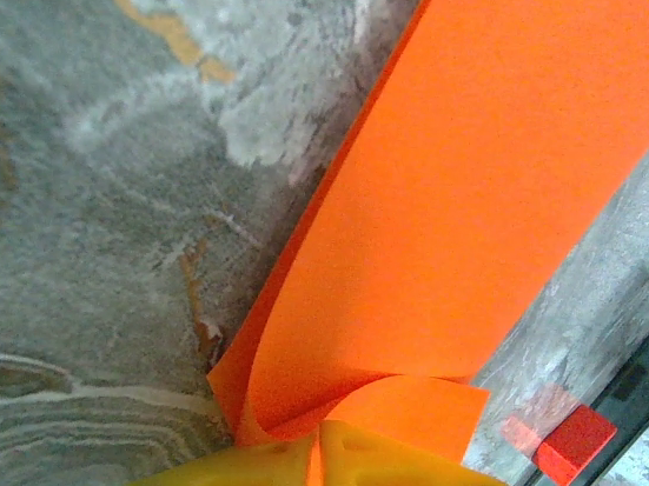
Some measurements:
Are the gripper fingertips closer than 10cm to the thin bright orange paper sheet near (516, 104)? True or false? True.
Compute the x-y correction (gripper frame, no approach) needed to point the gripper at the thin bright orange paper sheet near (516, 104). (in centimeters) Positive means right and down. [3.2, -6.4]
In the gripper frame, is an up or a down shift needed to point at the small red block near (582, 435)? down
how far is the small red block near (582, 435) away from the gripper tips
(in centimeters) 35.1
